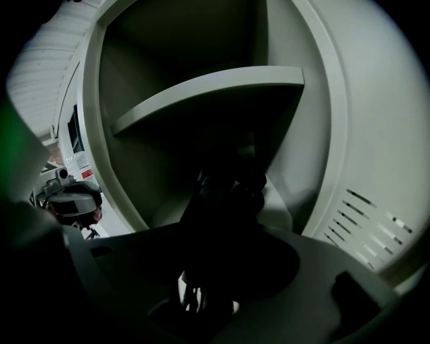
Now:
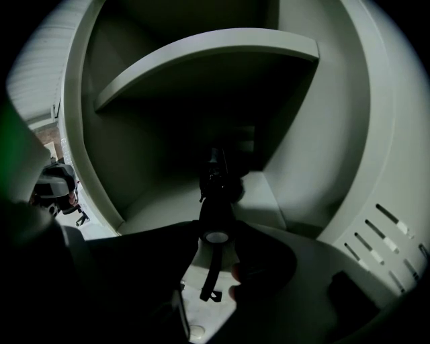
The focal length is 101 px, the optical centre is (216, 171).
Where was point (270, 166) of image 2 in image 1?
[272, 169]
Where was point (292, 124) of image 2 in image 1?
[286, 135]
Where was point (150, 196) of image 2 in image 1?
[170, 206]
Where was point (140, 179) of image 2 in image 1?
[159, 191]
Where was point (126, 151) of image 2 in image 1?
[146, 168]
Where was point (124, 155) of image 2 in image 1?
[144, 172]
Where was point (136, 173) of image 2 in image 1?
[155, 187]
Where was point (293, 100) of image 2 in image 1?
[286, 115]
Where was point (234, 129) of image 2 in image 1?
[235, 137]
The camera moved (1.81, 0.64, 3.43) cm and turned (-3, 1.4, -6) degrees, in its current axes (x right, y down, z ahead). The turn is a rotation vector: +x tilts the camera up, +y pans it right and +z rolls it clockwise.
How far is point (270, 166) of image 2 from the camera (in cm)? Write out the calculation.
In image 1: (272, 169)
Lens distortion: too large to triangulate
Estimated depth: about 21.0 cm
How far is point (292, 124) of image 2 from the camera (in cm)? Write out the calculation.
In image 1: (286, 135)
Lens distortion: too large to triangulate
Estimated depth: about 10.8 cm
